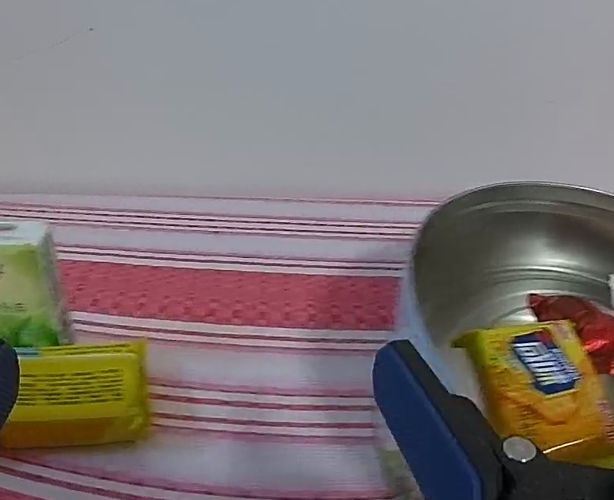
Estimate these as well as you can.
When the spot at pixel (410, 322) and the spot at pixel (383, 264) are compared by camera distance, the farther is the spot at pixel (383, 264).
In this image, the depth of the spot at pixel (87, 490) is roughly 170 mm.
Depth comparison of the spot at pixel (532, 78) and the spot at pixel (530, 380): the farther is the spot at pixel (532, 78).
